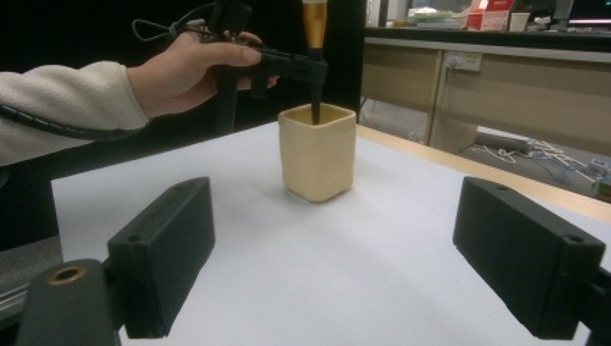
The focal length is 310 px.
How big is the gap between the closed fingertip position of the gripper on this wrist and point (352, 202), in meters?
0.31

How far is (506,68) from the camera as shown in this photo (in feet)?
4.64

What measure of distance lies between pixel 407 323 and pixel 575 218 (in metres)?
0.28

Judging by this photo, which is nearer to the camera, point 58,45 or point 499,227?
point 499,227

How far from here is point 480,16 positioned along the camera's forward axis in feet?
5.37

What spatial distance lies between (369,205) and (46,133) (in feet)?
1.21

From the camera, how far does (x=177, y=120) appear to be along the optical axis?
0.70m

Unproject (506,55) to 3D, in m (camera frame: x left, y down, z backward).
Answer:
(-0.903, -0.526, -1.393)

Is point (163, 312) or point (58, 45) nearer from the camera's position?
point (163, 312)

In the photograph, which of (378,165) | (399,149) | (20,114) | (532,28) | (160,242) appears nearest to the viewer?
(160,242)

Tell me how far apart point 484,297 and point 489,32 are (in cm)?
102.6

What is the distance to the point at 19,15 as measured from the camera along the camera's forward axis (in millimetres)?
571

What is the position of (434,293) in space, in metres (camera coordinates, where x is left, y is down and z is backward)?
(-0.118, 0.110, -0.284)

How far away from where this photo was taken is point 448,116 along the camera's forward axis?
1716 millimetres

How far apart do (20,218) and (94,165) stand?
0.83 m

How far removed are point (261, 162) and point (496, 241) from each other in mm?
467

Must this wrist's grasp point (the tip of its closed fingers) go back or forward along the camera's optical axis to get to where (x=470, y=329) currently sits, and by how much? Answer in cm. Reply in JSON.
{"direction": "forward", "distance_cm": 13.9}

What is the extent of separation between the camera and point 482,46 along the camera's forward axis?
1403mm

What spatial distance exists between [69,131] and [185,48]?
0.15 meters

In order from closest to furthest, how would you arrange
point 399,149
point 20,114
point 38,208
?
point 20,114
point 399,149
point 38,208

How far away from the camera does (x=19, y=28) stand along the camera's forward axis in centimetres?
57.7

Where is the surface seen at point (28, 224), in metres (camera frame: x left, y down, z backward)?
(1.058, 0.196, -1.189)

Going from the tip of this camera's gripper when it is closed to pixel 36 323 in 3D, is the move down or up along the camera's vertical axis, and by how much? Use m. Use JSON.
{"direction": "down", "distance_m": 0.018}

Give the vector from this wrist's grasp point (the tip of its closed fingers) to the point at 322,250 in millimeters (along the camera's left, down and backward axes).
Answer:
(-10, 77, -226)

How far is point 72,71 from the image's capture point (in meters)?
0.32

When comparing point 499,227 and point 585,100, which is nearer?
point 499,227

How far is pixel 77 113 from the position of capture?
1.046 feet
